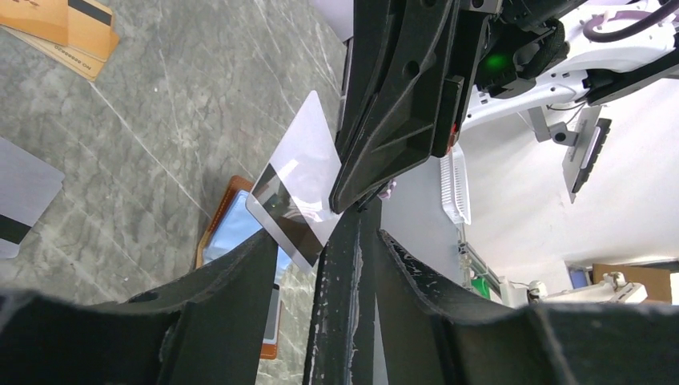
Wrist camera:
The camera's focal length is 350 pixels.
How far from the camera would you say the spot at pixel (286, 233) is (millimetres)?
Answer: Approximately 158 millimetres.
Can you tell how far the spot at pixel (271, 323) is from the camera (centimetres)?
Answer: I'd estimate 34.0 centimetres.
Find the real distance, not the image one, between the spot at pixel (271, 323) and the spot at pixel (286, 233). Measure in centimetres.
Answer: Looks like 21.6 centimetres.
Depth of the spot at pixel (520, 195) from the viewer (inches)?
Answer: About 59.3 inches.
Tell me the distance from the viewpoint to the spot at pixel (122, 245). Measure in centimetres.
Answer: Maybe 26.0 centimetres.
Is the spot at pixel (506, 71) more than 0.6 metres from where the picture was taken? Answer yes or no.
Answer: No.
